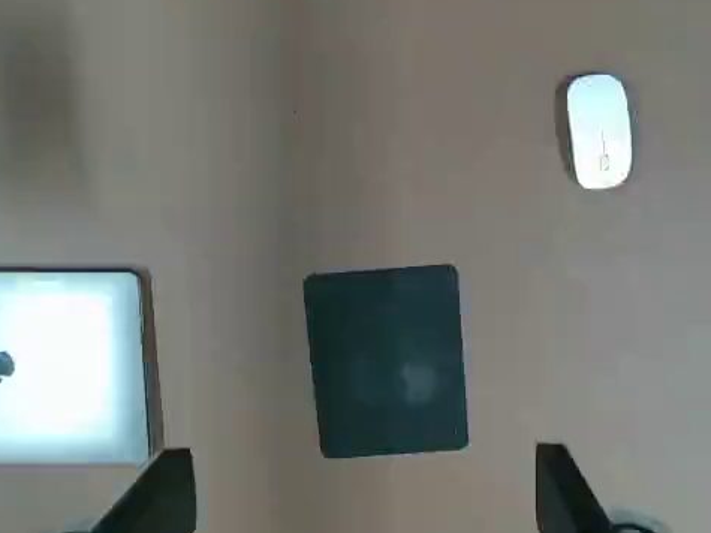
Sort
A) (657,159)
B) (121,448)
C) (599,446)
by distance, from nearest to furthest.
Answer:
(657,159) → (599,446) → (121,448)

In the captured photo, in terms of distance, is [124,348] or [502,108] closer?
[502,108]

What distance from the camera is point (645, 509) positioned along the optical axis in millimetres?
627

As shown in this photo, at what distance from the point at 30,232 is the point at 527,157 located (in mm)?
525

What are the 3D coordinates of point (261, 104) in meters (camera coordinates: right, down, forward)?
(-0.094, -0.165, 0.590)

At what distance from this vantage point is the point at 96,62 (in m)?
0.598

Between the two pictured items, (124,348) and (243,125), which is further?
(124,348)

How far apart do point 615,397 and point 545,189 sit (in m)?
0.239

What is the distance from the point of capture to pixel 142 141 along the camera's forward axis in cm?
60.7

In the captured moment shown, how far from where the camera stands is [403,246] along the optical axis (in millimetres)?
601

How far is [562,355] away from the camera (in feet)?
1.988

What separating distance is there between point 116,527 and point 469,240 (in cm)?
51.4

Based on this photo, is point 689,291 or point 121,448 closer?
point 689,291

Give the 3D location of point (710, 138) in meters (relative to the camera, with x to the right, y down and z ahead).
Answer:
(0.359, -0.130, 0.553)

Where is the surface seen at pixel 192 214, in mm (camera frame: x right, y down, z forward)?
(-168, -54, 616)

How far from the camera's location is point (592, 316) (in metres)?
0.596

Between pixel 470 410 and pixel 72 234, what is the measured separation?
0.463m

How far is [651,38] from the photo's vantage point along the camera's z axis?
21.34 inches

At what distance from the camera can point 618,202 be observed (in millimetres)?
573

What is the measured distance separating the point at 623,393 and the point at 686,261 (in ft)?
0.509

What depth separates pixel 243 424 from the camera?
2.140 feet

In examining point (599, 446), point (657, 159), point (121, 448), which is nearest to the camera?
point (657, 159)

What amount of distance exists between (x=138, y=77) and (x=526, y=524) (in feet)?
2.079
